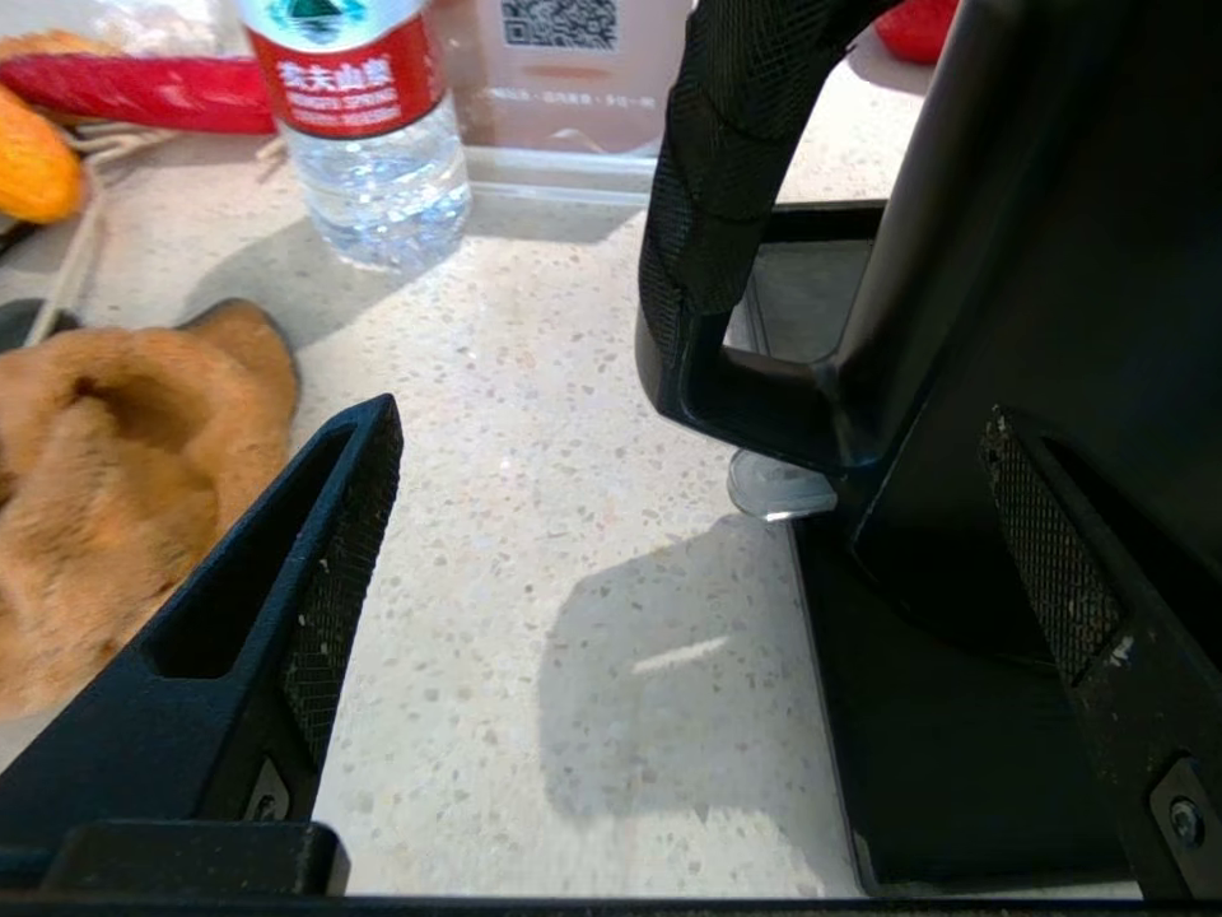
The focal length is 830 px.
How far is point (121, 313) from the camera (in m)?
0.321
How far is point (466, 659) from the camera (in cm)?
23.9
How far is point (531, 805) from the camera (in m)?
0.216
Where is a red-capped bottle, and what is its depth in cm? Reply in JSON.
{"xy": [369, 129], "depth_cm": 28.1}
